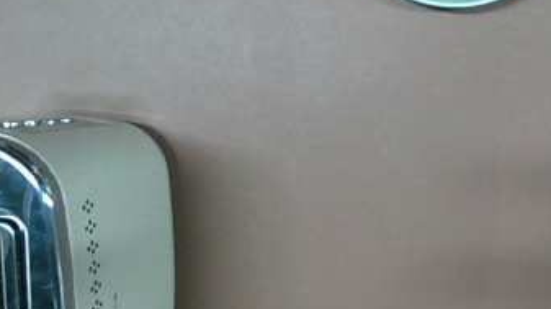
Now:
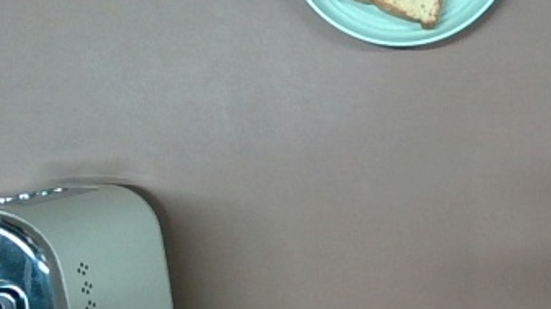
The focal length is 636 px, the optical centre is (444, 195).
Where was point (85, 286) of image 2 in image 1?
[89, 225]
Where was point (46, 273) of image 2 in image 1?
[50, 207]
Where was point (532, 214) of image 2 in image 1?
out of view
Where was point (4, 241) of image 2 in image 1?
[7, 167]
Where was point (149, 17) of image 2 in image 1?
out of view
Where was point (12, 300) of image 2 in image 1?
[11, 231]
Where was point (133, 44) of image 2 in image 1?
out of view
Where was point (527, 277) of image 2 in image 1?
[544, 262]
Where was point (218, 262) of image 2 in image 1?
[225, 214]
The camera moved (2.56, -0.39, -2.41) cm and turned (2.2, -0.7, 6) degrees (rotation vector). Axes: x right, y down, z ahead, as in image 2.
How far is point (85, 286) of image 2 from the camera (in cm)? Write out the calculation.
In image 1: (89, 225)
Lens distortion: small
With the camera's turn undone = (89, 225) rotated by (-2.2, 0.7, -6) degrees = (104, 286)
Shift in x = 104 - 85 = 19 px
Pixels from centre = 104 - 444 = -340 px
Depth = (focal length * move right - pixels from centre * move ahead) / shift = (636 * 2.56 - (-340) * (-2.41)) / 19 = (1628.16 - 819.4) / 19 = 808.76 / 19 = 42.6 cm
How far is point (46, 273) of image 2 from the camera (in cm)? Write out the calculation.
In image 1: (50, 207)
Lens distortion: small
With the camera's turn undone = (50, 207) rotated by (-2.2, 0.7, -6) degrees = (64, 272)
Shift in x = 64 - 46 = 18 px
Pixels from centre = 64 - 444 = -380 px
Depth = (focal length * move right - pixels from centre * move ahead) / shift = (636 * 2.56 - (-380) * (-2.41)) / 18 = (1628.16 - 915.8) / 18 = 712.36 / 18 = 39.6 cm
